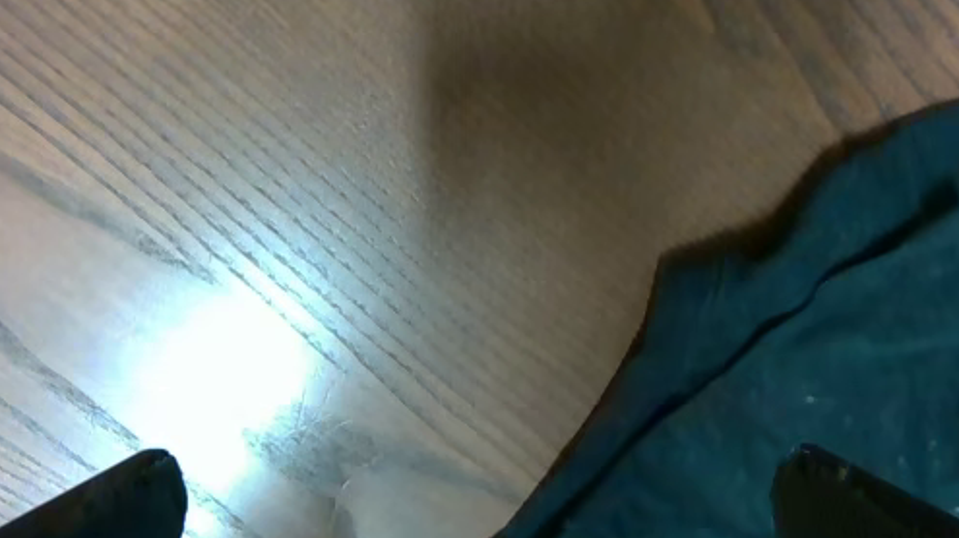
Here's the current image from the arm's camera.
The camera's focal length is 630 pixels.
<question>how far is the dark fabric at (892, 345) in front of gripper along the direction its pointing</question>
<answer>0.142 meters</answer>
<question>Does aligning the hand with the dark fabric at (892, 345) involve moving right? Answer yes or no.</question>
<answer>Yes</answer>
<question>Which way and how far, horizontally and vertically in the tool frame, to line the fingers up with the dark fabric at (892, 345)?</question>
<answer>Right 0.167 meters, down 0.071 meters</answer>
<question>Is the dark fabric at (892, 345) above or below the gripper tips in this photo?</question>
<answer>Above</answer>
